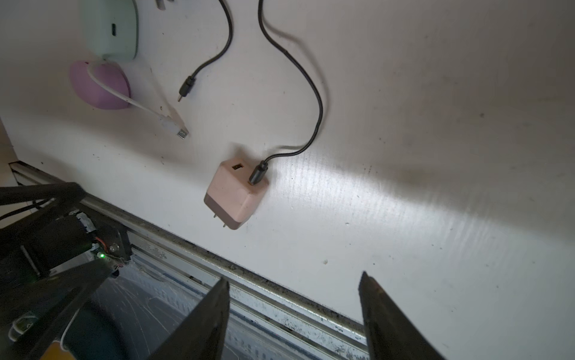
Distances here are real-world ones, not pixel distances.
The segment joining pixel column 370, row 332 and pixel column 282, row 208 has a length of 10.7 cm.
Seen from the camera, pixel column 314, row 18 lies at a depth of 12.6 cm.
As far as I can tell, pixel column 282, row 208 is 17.9 cm from the camera.
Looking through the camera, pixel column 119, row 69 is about 20.8 cm away.
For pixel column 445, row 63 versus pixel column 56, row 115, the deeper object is pixel column 56, row 115.
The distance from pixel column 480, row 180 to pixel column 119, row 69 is 32.1 cm.
